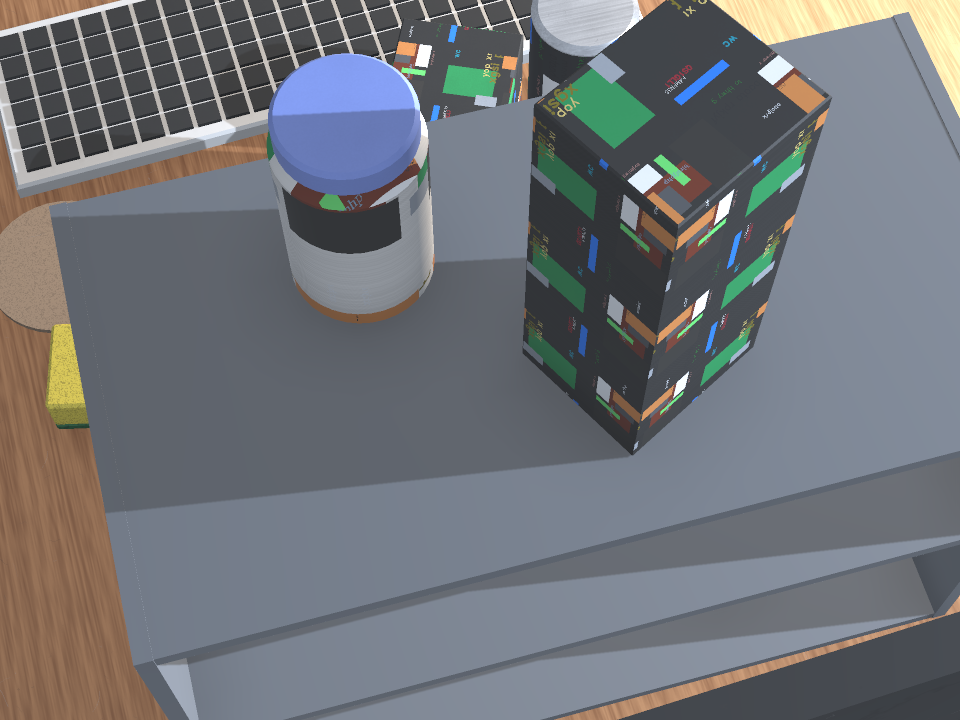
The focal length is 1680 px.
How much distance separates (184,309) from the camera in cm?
75.0

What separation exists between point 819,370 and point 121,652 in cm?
45.2

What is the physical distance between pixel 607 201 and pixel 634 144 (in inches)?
0.93

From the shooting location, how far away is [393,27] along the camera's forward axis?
1144mm

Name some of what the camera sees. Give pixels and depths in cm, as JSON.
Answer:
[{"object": "box", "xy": [662, 212], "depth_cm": 55.2}]

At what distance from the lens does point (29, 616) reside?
974 mm

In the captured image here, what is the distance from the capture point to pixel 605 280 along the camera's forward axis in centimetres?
62.0

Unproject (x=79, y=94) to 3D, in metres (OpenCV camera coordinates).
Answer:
(-0.266, -0.176, 1.117)

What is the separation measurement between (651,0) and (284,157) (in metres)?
0.59

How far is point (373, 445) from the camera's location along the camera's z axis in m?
0.72

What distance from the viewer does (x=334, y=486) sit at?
71.2 cm

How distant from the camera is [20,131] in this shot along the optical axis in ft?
3.62

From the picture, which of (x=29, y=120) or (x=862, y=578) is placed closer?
(x=862, y=578)

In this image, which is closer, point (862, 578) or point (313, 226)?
point (313, 226)

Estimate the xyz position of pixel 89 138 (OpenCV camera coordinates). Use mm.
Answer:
(-256, -145, 1102)

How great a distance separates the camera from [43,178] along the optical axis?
1.09 m

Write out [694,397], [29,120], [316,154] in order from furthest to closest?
[29,120], [694,397], [316,154]

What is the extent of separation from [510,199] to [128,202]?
6.93 inches
